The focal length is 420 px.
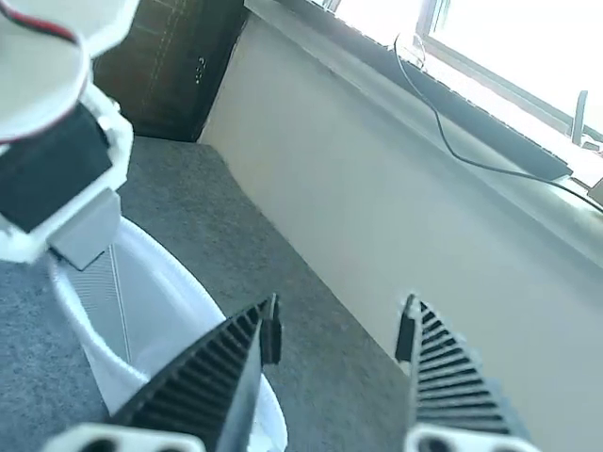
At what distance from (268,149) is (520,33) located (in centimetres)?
43.8

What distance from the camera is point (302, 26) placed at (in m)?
0.554

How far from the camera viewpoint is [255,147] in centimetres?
67.7

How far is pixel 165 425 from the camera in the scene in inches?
3.07

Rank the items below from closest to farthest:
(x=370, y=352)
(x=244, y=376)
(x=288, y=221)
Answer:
(x=244, y=376) < (x=370, y=352) < (x=288, y=221)

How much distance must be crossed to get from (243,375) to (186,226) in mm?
469

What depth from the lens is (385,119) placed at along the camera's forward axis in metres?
0.511

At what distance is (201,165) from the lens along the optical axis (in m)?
0.692

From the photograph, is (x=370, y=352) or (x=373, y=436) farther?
(x=370, y=352)

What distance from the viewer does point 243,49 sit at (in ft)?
2.249

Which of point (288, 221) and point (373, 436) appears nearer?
point (373, 436)

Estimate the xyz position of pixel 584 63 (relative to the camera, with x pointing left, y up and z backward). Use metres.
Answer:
(-0.398, 0.239, -0.622)

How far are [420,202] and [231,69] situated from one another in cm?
41.5

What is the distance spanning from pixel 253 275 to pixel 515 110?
502 millimetres

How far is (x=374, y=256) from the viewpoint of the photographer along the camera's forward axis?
0.536 metres

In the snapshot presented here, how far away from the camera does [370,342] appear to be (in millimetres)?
535

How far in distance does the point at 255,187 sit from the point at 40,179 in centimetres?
57.9

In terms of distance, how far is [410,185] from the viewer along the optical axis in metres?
0.495

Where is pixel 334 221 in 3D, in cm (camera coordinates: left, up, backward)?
(-2.8, 0.6, -57.7)

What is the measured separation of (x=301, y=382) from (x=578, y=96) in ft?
1.774

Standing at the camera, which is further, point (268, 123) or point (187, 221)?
point (268, 123)

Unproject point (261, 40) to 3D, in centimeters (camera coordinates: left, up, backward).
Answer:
(7.9, 28.6, -65.5)

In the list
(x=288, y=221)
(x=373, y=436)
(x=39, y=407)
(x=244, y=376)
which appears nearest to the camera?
(x=244, y=376)
